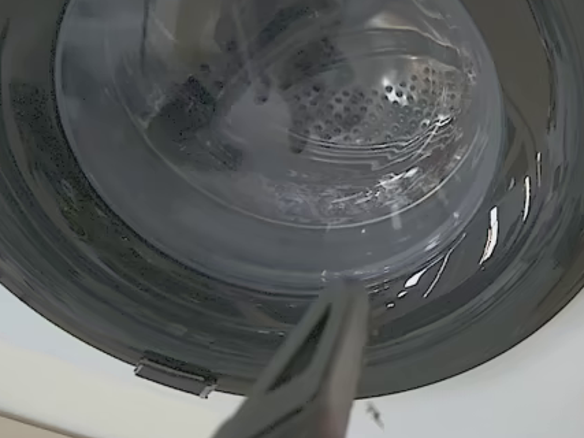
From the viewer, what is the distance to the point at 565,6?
14.12 inches

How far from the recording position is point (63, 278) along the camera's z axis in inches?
22.35

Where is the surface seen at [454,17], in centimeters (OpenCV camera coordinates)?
(10.2, -13.0, 41.9)

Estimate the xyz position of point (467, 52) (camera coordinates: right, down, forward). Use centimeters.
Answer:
(11.3, -11.0, 43.2)

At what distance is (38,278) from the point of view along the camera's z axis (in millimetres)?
566

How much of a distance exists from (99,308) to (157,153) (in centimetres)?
13.2

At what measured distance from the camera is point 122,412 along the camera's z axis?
1490 mm

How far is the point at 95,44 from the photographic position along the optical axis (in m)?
0.477

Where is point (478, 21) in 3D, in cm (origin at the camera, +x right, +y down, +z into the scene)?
(11.2, -12.2, 39.8)

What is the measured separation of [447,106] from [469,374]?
26.4 cm

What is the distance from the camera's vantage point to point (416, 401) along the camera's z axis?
632 mm

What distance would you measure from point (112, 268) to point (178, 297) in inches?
2.08

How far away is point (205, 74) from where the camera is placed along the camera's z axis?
495 mm

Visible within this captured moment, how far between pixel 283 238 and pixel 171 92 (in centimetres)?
14.5

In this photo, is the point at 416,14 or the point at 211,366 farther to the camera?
the point at 211,366

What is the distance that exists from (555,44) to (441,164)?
0.149 meters

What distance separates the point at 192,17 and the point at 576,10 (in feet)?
0.810

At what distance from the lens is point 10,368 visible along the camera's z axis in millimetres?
1435

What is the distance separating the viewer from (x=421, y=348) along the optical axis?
1.848 ft
